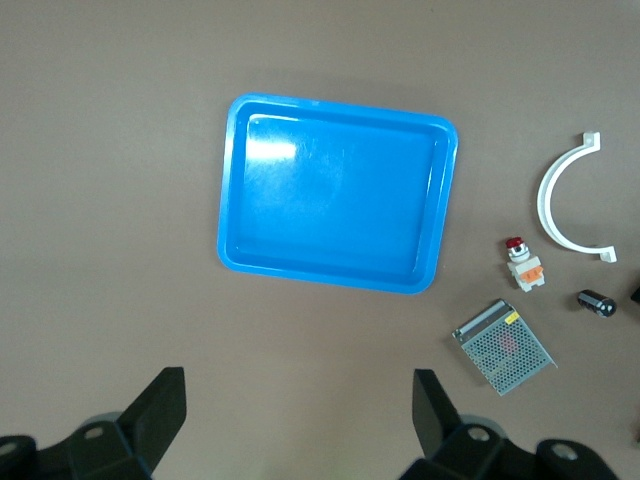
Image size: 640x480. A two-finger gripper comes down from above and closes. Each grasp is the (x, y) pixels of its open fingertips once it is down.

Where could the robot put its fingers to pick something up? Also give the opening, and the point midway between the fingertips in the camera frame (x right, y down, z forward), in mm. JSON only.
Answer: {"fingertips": [[529, 211], [550, 207]], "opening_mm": 32, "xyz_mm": [333, -54, 590]}

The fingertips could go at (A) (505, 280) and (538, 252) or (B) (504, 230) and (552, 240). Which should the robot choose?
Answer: A

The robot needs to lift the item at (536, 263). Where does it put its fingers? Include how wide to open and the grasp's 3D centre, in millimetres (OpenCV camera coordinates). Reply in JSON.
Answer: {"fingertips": [[502, 271], [538, 253]], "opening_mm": 60, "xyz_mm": [309, 29, 604]}

